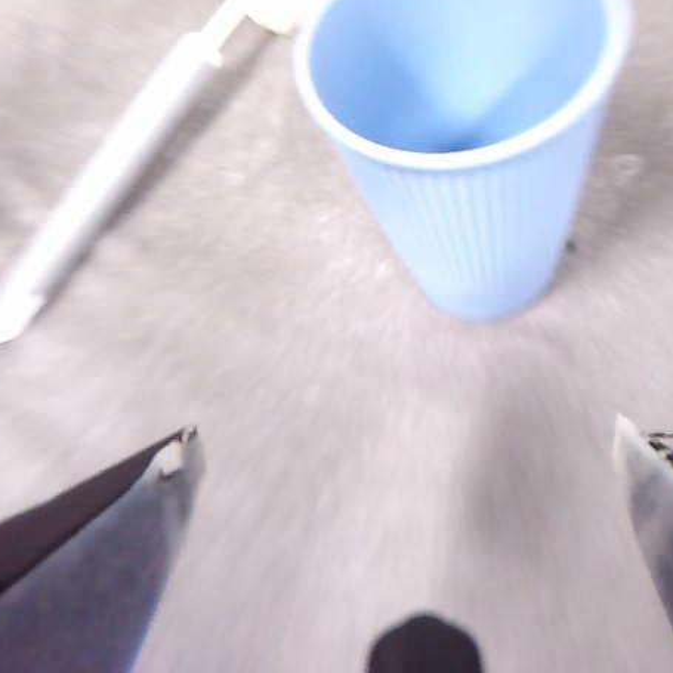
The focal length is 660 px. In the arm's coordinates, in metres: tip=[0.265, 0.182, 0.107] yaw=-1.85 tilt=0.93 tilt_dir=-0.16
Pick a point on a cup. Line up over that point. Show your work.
Cup: at (471, 157)
Spot straight below the gripper: (454, 551)
Offset right in the image ≈ 0.015 m
Offset up in the image ≈ 0.060 m
Image right, in the arm's axes = (cos(yaw), sin(yaw)) = (cos(-1.85), sin(-1.85)) = (-0.276, -0.961)
Image up, in the arm's axes = (-sin(yaw), cos(yaw)) = (0.961, -0.276)
Move = offset right * image right + offset up * image up = 0.015 * (-0.276, -0.961) + 0.060 * (0.961, -0.276) = (0.054, -0.031) m
Goal = tip + move = (0.265, 0.182) + (0.054, -0.031) = (0.319, 0.151) m
Length of the move = sqrt(0.054^2 + (-0.031)^2) = 0.062 m
Lined up before the move (within 0.02 m)? 0.062 >= 0.02, so no
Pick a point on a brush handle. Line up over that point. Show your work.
Brush handle: at (107, 184)
Spot straight below the gripper: (454, 551)
Offset right in the image ≈ -0.150 m
Offset up in the image ≈ 0.158 m
Image right, in the arm's axes = (cos(yaw), sin(yaw)) = (cos(-1.85), sin(-1.85)) = (-0.276, -0.961)
Image up, in the arm's axes = (-sin(yaw), cos(yaw)) = (0.961, -0.276)
Move = offset right * image right + offset up * image up = -0.150 * (-0.276, -0.961) + 0.158 * (0.961, -0.276) = (0.193, 0.101) m
Goal = tip + move = (0.265, 0.182) + (0.193, 0.101) = (0.458, 0.283) m
Length of the move = sqrt(0.193^2 + 0.101^2) = 0.218 m
Lined up before the move (within 0.02 m)? 0.218 >= 0.02, so no
